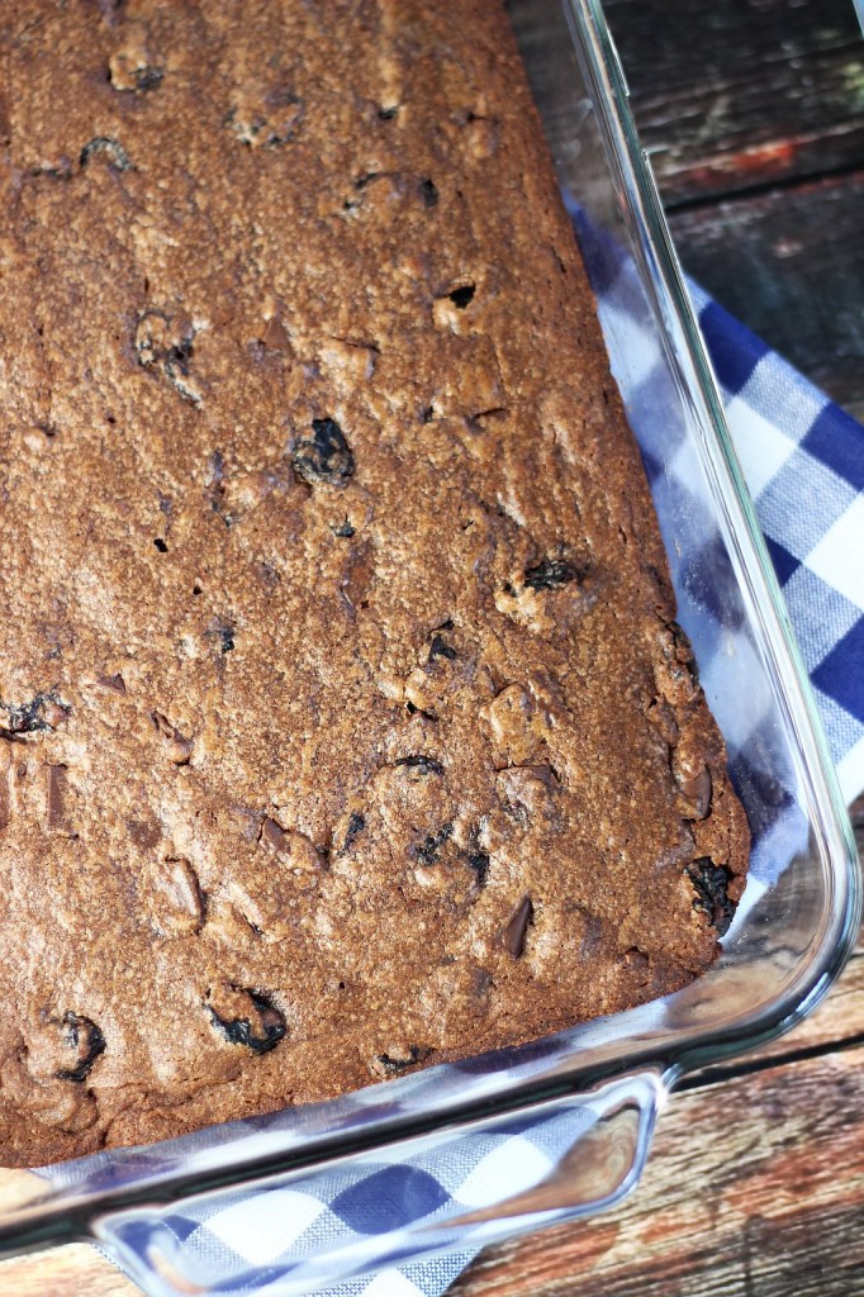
proximity winner the spot at (697, 246) vs the spot at (784, 874) = spot at (784, 874)
3D dist the spot at (784, 874) to the dried cherry piece at pixel (251, 1022) (cm) = 11
point-to-point distance the spot at (66, 402)–the spot at (697, 246) (cm) = 15
camera depth of the spot at (66, 402) (cm) = 32
